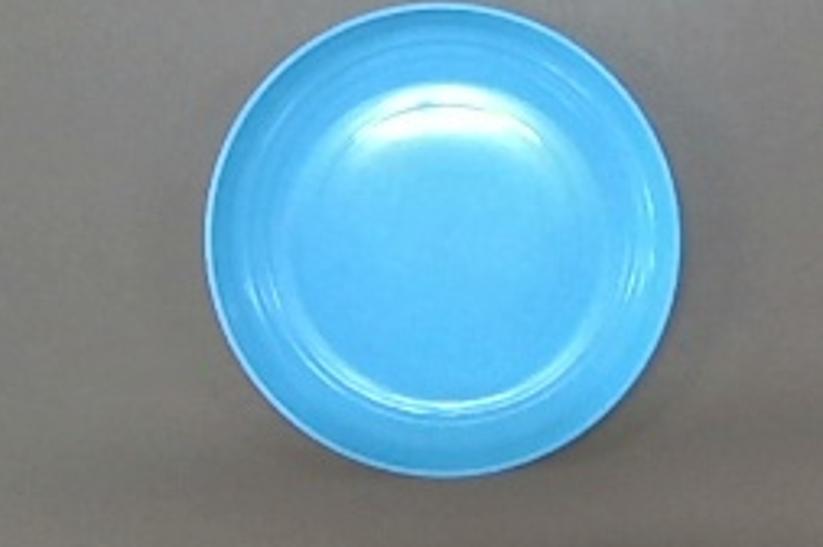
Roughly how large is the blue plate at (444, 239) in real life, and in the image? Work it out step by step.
True span ≈ 19.9 cm
Edge pixels: (203, 240), (681, 240)
Span in the image = 681 − 203 = 478 px
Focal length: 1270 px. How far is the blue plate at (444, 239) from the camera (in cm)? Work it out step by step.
Depth = focal length × true span / span in the image = 1270 × 19.9 / 478 = 52.9 cm
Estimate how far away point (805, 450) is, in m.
0.557
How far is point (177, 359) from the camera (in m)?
0.554
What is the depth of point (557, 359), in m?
0.546
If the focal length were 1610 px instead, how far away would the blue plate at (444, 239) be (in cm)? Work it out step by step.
Depth = focal length × true span / span in the image = 1610 × 19.9 / 478 = 67.0 cm
